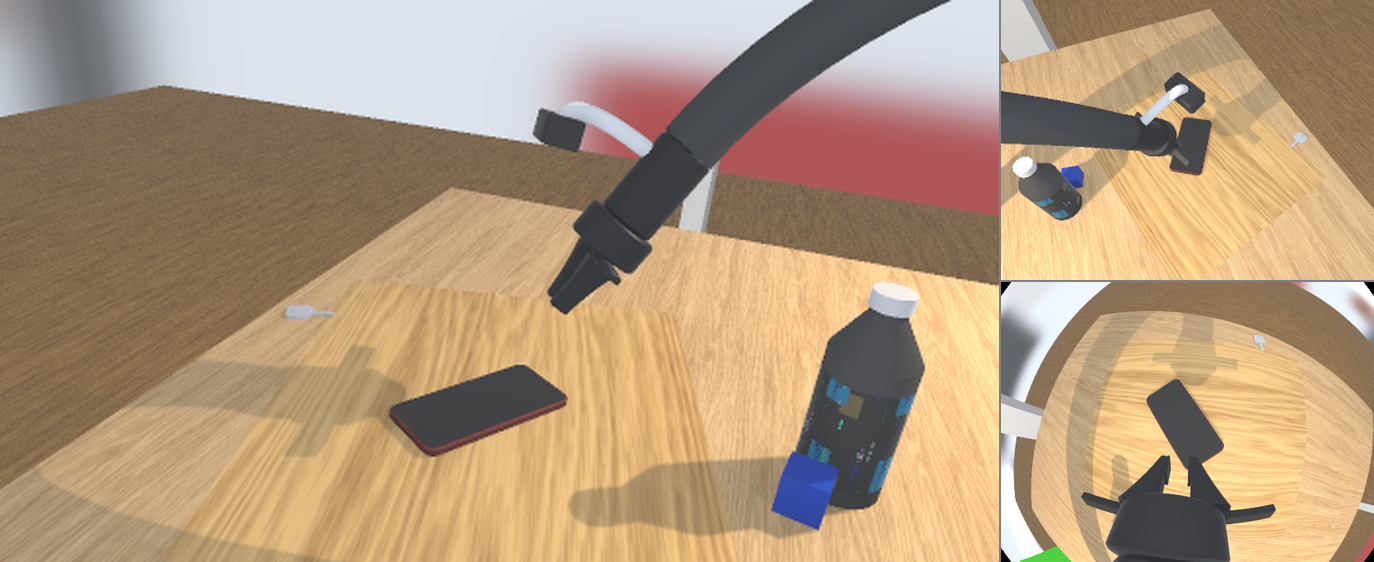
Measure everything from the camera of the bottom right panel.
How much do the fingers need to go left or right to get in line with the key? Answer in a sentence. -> The side-to-side move that centers the gripper on the key is 156 mm right.
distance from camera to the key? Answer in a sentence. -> The depth of the key is 242 mm.
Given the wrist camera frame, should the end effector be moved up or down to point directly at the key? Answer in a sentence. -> To aim directly at the key, the end effector must shift, in its own camera frame, up.
